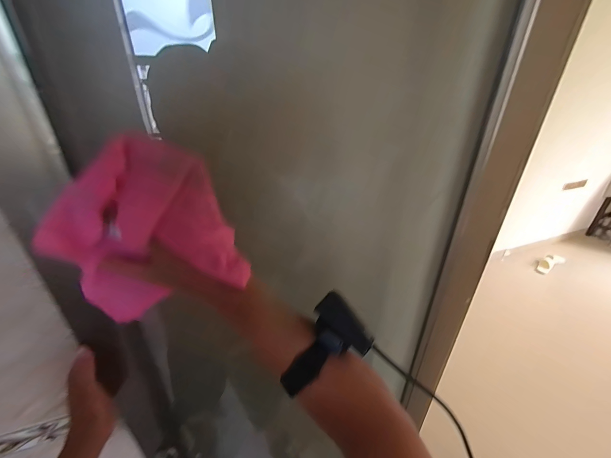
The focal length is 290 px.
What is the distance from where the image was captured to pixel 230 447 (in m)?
1.314

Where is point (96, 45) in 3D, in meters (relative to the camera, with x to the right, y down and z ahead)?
(-0.251, -0.221, 0.348)

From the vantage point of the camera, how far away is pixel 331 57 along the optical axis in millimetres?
822

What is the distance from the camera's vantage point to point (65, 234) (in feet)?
0.940

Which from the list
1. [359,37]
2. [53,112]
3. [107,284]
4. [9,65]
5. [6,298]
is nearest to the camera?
[9,65]

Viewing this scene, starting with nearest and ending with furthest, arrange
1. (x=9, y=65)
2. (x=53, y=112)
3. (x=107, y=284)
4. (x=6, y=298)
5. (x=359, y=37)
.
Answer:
(x=9, y=65) < (x=53, y=112) < (x=107, y=284) < (x=6, y=298) < (x=359, y=37)

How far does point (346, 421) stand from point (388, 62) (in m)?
0.918

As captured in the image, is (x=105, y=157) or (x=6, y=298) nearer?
(x=105, y=157)

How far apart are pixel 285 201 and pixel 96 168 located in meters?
0.713

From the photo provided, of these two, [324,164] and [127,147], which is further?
[324,164]

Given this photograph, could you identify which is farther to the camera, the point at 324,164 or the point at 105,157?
the point at 324,164

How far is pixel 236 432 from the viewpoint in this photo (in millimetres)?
1342

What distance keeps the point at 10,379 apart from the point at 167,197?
471 millimetres

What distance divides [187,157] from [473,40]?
37.2 centimetres

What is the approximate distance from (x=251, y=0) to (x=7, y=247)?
2.037 ft

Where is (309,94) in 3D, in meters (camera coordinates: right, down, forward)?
(0.010, -0.393, 0.843)

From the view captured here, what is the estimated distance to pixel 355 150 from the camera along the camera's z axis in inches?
38.20

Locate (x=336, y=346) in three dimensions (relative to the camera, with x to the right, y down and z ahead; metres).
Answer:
(0.033, 0.125, 0.308)

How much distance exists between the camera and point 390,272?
40.15 inches

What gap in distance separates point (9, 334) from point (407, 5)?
110.8 cm

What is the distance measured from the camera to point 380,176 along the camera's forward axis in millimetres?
1000

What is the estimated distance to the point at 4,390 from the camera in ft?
1.565

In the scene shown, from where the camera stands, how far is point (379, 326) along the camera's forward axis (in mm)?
995
